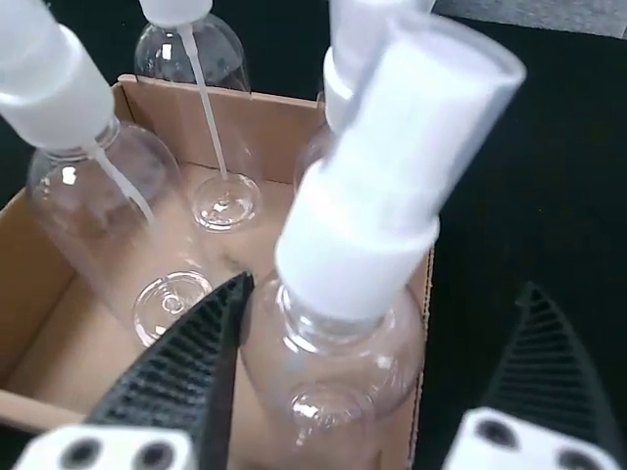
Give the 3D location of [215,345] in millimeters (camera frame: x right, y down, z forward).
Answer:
(-21, 26, 101)

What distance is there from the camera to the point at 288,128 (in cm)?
20.6

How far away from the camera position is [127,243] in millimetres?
126

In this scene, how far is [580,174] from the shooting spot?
0.243 m

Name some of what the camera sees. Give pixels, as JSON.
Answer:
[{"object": "spray-topped bottle", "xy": [392, 195]}]

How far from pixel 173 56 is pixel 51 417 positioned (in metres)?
0.121

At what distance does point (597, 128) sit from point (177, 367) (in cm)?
27.7

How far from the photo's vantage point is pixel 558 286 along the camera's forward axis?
20.1cm

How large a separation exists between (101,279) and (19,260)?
6.1 cm

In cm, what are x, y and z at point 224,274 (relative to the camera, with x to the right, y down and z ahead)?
(-3.9, 2.1, 20.9)

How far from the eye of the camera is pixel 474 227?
0.731 ft

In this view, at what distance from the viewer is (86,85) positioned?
93mm

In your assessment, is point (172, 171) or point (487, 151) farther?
point (487, 151)

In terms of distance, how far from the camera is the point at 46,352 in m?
0.188

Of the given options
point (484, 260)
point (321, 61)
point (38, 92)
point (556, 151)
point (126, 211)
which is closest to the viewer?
point (38, 92)

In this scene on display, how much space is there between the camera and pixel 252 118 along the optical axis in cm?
20.4

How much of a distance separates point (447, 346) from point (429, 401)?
0.025 meters

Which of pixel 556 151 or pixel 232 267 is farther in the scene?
pixel 556 151
